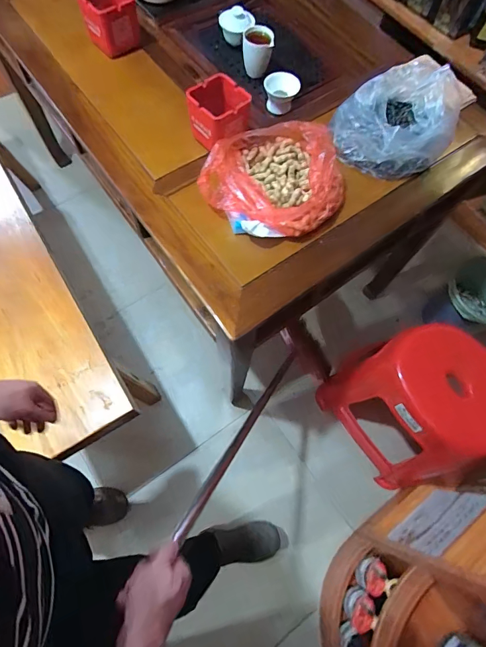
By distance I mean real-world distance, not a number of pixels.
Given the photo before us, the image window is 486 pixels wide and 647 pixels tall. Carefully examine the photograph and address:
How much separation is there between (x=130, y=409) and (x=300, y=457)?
663 millimetres

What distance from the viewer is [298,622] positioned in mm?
1116

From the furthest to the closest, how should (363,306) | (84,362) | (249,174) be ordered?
(363,306) → (84,362) → (249,174)

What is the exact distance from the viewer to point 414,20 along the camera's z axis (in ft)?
5.091

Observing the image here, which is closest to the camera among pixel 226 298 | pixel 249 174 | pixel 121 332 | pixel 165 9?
pixel 226 298

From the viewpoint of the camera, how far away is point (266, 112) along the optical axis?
34.82 inches

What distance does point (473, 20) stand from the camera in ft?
4.674

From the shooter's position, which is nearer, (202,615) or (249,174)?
(249,174)

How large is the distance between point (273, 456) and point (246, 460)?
3.67 inches

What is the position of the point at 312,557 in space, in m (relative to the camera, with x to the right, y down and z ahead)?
(0.217, 0.728, 1.159)

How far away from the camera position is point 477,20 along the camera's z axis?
1418mm

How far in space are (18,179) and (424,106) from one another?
1.640 meters

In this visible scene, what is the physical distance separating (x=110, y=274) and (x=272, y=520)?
114.1 centimetres

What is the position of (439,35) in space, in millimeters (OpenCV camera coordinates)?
(788, -1157, 1496)

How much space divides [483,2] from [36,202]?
192.8 centimetres

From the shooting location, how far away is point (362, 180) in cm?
77.1

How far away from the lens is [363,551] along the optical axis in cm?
109.7

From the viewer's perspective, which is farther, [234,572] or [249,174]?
[234,572]

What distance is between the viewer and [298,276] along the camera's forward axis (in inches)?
26.65

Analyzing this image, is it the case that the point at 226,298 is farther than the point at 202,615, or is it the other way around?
the point at 202,615

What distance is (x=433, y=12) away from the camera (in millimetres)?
1495

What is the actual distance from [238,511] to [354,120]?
1173 mm

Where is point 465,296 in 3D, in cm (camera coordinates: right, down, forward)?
(88.4, -10.6, 148.0)
